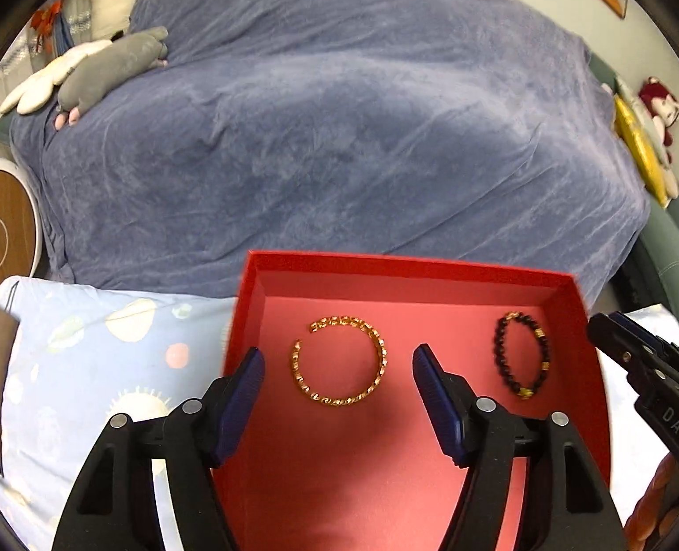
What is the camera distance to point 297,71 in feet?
1.534

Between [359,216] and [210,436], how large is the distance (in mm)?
541

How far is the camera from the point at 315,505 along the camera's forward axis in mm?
114

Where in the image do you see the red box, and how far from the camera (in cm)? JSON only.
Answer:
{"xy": [409, 269], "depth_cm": 15.9}

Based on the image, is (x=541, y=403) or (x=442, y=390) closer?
(x=442, y=390)

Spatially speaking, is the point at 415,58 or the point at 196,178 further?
the point at 415,58

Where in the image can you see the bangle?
[339,362]

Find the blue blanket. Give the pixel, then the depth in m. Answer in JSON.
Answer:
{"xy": [339, 141], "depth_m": 0.476}

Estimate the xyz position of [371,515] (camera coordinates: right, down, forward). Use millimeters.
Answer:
(19, 139, 112)

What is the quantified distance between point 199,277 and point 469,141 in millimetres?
721

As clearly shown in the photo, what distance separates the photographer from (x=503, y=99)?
1.742ft

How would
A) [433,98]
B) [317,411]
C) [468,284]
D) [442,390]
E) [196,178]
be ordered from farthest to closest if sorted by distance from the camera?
[196,178]
[433,98]
[468,284]
[317,411]
[442,390]

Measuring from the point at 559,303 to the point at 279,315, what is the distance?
0.219 meters

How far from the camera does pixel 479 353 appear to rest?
6.76 inches

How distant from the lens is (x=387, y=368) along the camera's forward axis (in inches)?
6.47

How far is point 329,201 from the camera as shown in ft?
1.823

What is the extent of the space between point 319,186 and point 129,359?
1.552 feet

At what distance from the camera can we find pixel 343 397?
0.152m

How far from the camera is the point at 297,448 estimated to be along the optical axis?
0.438 ft

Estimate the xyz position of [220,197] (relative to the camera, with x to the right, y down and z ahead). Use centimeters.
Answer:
(-26.6, -17.7, 55.8)

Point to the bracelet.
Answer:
(519, 357)
